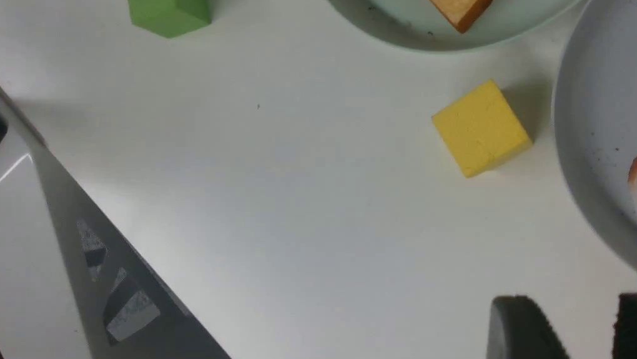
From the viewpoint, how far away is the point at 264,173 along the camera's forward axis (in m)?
0.358

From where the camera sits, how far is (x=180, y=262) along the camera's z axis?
38.2cm

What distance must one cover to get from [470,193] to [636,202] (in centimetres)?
8.0

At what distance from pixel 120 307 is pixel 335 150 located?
0.927 ft

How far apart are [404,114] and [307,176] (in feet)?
0.231

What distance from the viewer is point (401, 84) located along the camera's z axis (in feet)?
1.063

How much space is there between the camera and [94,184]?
41.1 cm

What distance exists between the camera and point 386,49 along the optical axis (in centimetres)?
32.8

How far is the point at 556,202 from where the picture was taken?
0.947 ft

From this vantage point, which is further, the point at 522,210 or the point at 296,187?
the point at 296,187

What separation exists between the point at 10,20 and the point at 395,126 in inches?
12.40

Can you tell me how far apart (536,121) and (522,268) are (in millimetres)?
78

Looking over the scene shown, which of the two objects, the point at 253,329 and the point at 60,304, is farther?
the point at 60,304

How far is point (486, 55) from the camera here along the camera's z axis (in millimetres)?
306

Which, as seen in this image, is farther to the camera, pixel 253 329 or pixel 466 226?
pixel 253 329

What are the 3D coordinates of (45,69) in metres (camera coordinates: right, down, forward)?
(-0.200, -0.081, 0.433)

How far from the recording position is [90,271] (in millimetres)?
504

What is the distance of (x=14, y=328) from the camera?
1.578ft

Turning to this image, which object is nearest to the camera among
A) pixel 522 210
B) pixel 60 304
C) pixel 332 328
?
pixel 522 210

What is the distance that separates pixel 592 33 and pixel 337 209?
0.164 meters

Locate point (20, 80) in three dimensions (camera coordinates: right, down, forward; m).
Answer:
(-0.223, -0.073, 0.442)

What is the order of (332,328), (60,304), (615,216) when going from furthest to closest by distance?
(60,304) > (332,328) > (615,216)

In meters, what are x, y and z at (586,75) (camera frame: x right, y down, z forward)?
(0.134, -0.052, 0.280)
